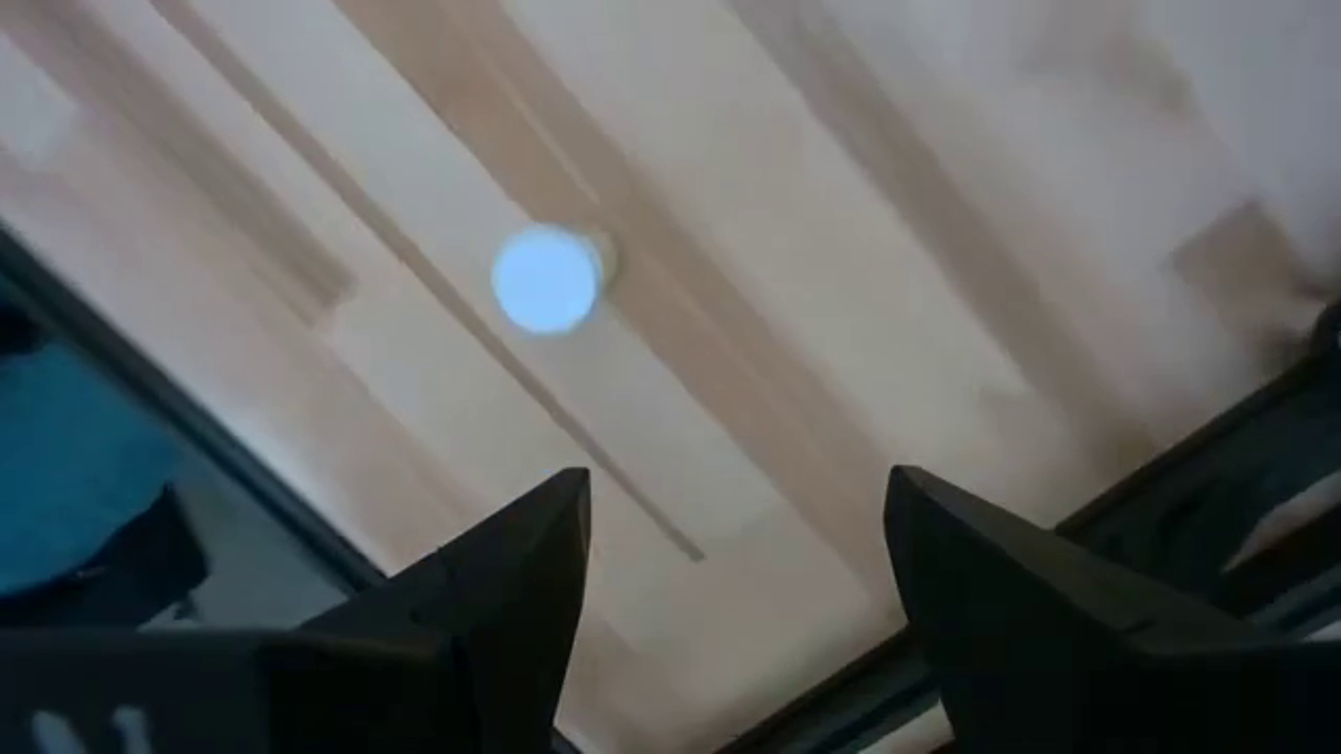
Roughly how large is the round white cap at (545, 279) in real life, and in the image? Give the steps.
Physical size ≈ 2.9 cm
Endpoints: (493, 279), (604, 279)
Size in the image = 604 - 493 = 111 px
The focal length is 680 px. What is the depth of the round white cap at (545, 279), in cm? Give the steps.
Depth = focal length * physical size / size in the image = 680 * 2.9 / 111 = 17.8 cm
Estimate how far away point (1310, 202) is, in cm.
21.2
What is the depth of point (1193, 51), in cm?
20.3
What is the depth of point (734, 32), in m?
0.213
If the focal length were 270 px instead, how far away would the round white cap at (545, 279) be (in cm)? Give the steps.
Depth = focal length * physical size / size in the image = 270 * 2.9 / 111 = 7.1 cm
